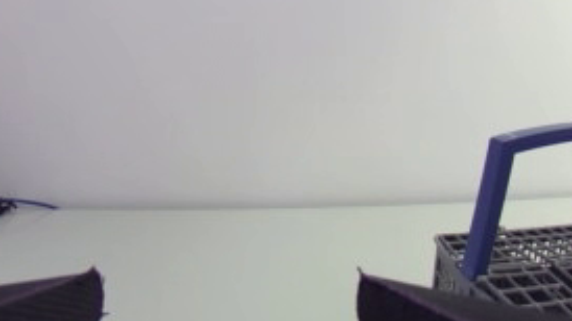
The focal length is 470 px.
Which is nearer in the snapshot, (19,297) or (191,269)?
(19,297)

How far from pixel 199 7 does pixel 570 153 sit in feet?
2.551

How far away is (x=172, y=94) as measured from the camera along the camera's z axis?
75.7cm

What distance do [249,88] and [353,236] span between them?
0.958 ft

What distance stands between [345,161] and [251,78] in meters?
0.214

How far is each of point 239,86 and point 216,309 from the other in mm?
405

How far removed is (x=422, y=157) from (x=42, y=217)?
2.195ft

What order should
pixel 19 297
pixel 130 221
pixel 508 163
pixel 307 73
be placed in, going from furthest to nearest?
pixel 307 73 → pixel 130 221 → pixel 508 163 → pixel 19 297

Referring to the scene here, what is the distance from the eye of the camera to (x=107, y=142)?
764mm

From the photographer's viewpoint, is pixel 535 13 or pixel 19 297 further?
pixel 535 13

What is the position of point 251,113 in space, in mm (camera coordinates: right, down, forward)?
(-56, -78, 777)

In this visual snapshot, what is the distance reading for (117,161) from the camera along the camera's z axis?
30.44 inches

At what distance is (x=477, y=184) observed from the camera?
84.6 cm

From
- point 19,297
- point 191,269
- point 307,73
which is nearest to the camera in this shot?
point 19,297

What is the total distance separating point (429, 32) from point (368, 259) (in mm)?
414

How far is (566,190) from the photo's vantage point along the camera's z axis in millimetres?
875

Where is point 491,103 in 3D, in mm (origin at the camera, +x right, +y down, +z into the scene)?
(381, -105, 813)

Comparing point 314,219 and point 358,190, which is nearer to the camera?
point 314,219

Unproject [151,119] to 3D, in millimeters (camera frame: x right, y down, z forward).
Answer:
(-223, -68, 763)

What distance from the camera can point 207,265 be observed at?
57.0 centimetres

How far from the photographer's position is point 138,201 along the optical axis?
2.600 ft

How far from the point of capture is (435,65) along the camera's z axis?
78.7cm

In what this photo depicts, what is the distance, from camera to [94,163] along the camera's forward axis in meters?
0.770
